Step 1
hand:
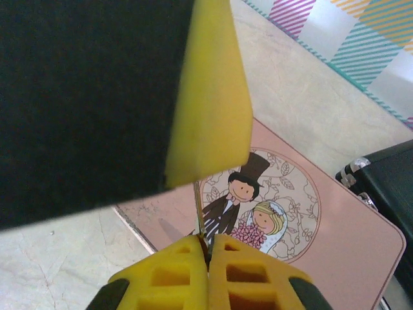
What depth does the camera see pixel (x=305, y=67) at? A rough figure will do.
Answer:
roughly 0.48 meters
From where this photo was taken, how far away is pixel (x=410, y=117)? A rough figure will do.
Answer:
roughly 0.44 meters
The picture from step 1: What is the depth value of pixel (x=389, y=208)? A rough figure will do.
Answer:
roughly 0.28 meters
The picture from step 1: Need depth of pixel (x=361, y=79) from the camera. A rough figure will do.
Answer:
roughly 0.47 meters
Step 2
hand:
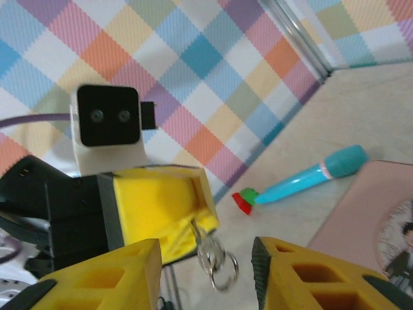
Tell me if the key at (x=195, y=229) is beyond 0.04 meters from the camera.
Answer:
yes
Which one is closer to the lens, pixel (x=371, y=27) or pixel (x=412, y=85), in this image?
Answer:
pixel (x=412, y=85)
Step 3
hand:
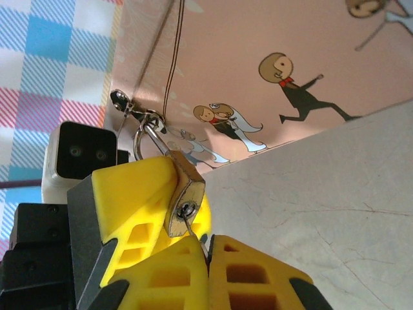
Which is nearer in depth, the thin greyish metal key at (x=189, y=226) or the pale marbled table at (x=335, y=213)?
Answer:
the thin greyish metal key
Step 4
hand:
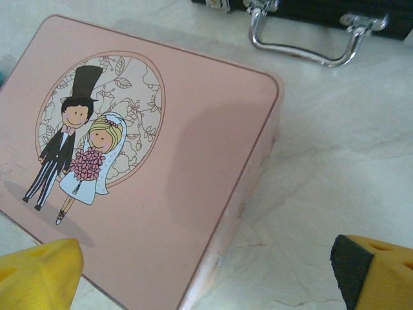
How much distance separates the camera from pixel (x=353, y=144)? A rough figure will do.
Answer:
roughly 0.22 meters
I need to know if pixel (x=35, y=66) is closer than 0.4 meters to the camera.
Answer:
yes
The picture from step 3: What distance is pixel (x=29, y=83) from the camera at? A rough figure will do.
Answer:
roughly 0.58 meters
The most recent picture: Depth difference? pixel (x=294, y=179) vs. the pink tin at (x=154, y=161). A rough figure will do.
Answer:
roughly 0.06 meters
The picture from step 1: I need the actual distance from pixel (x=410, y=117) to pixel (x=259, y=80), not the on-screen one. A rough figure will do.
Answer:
roughly 0.27 meters
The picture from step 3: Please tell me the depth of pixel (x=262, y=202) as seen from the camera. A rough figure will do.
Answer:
roughly 0.25 meters
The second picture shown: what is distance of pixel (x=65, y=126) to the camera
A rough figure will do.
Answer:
roughly 0.64 meters
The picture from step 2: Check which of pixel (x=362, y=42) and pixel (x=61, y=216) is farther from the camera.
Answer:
pixel (x=362, y=42)
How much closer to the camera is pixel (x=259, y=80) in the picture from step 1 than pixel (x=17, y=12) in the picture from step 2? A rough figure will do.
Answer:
0.12 meters
